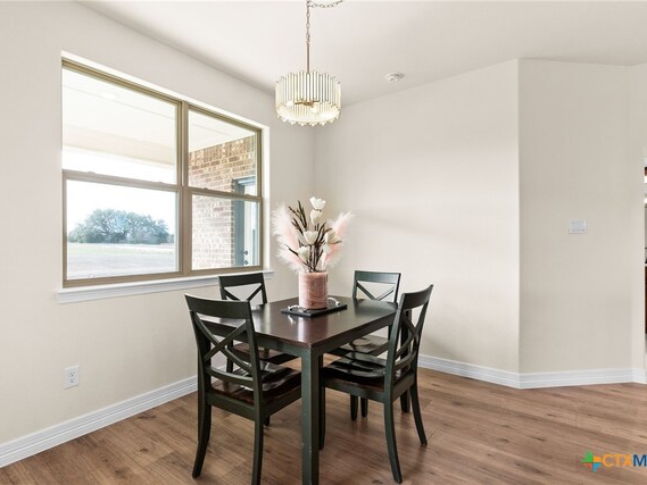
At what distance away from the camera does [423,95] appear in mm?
3483

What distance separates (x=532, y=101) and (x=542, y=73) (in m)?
0.26

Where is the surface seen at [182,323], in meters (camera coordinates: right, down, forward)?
(-1.12, 0.64, 2.83)

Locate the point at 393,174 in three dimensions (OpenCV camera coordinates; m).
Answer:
(0.71, -0.69, 3.68)

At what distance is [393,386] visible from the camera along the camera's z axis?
1.87 metres

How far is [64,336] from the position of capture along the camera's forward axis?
216cm

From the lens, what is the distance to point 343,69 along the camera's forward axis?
3.14 metres

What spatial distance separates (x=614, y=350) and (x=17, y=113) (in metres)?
4.64

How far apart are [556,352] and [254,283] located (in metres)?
2.59

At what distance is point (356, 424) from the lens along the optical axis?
93.8 inches

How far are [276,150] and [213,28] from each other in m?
1.37

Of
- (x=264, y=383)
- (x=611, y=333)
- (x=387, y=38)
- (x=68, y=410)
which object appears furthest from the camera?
(x=611, y=333)

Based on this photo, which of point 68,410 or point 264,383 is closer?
point 264,383

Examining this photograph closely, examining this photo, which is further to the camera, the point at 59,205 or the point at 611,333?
the point at 611,333

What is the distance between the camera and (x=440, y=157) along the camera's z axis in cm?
340

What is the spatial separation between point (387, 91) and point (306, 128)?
994 mm

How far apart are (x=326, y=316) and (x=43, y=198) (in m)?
1.80

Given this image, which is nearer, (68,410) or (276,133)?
(68,410)

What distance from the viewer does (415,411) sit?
2.11 meters

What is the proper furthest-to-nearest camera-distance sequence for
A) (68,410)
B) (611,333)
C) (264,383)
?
(611,333) → (68,410) → (264,383)

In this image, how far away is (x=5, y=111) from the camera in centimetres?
191

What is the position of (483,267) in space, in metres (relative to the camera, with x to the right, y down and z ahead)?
(1.39, 0.22, 3.18)

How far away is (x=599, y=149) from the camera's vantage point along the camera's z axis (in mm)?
3119
